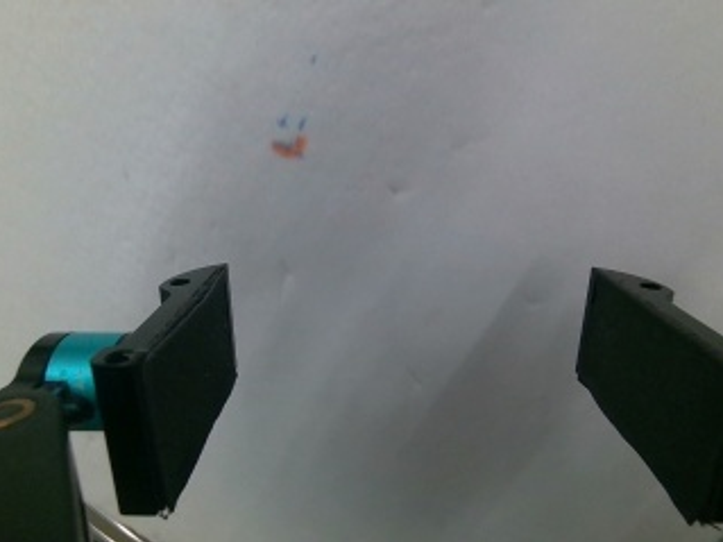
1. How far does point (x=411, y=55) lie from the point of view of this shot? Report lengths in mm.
186
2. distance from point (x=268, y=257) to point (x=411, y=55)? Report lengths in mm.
98
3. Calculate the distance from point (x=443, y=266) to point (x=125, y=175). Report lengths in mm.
138
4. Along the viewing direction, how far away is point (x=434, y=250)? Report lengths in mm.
204
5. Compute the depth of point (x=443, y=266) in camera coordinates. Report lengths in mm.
206
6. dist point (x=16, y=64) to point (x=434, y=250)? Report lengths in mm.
188
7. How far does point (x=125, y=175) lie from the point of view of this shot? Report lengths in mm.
205
